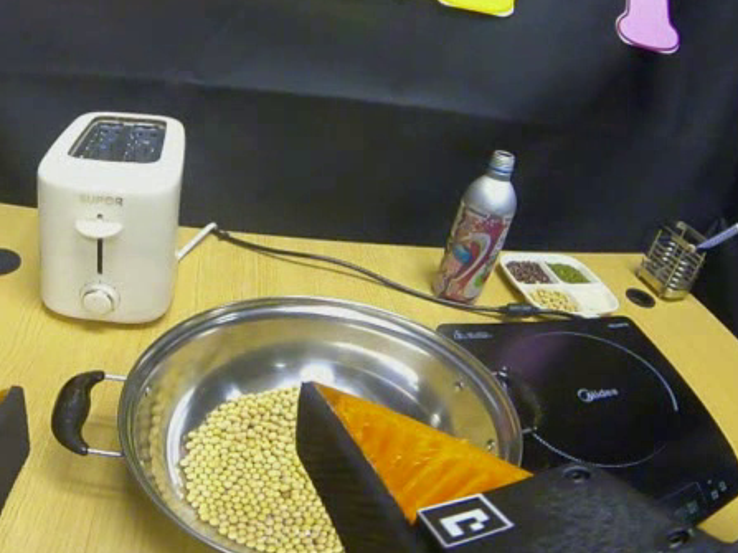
### From the bottle seen at x=481, y=231, how far is the small condiment dish seen at x=555, y=278, in cm?
18.1 centimeters

### camera distance: the bottle seen at x=481, y=231 less than the small condiment dish seen at x=555, y=278?
yes

### Is the black loop handle seen at x=76, y=411 nearer to the camera than the steel pot seen at x=279, y=347, or the other way round?
the black loop handle

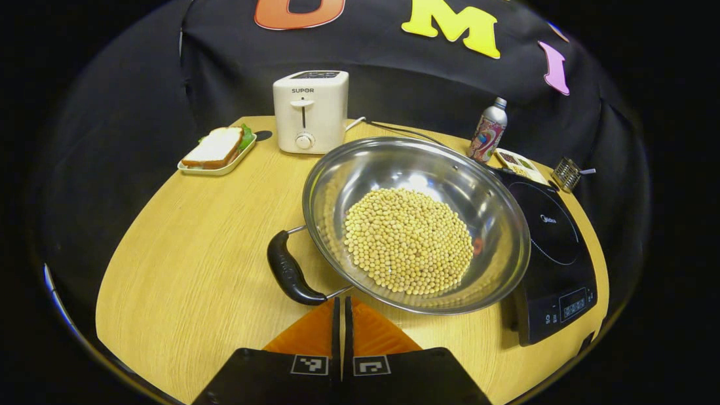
### From the white toaster seen at x=311, y=111, how far is the tabletop seen at x=192, y=288, in cm?
32.1 centimeters

### camera distance: the small tray seen at x=230, y=167 less than pixel x=257, y=90?
yes

### Is the pot seen at x=415, y=225 nearer to the camera than the bottle seen at x=488, y=132, or the other way round?
the pot

